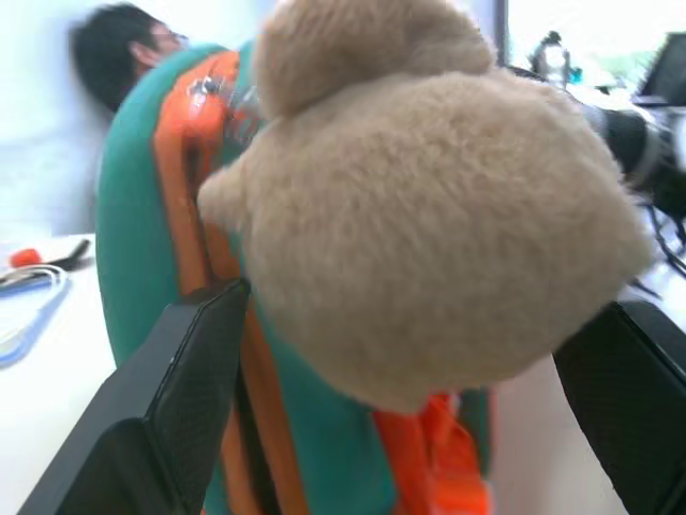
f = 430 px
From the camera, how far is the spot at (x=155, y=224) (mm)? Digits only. 112
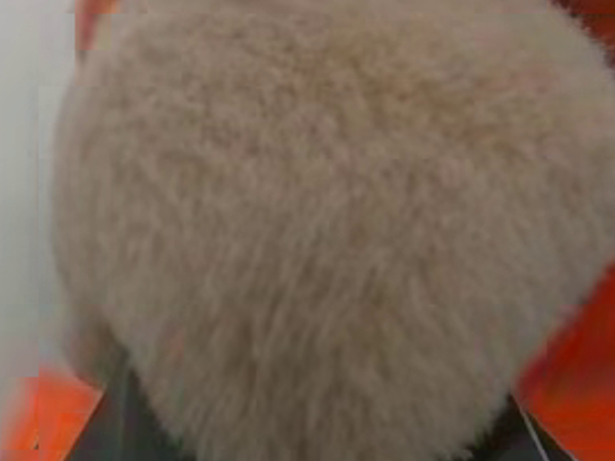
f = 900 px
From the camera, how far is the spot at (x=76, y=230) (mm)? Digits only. 71
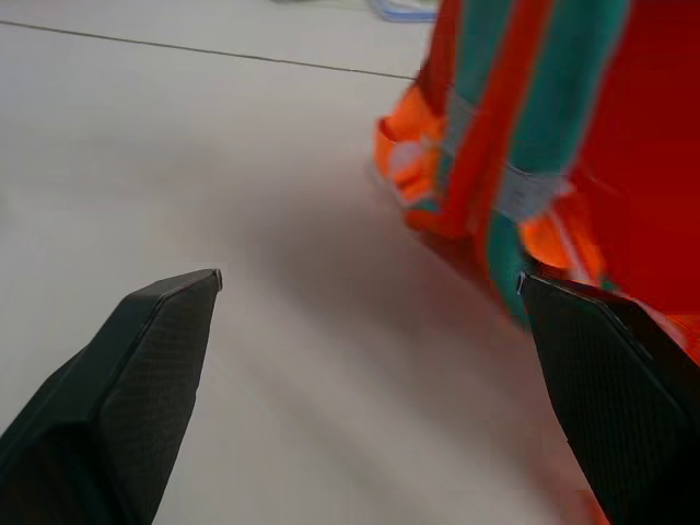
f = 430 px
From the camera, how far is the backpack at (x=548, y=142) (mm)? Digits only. 131
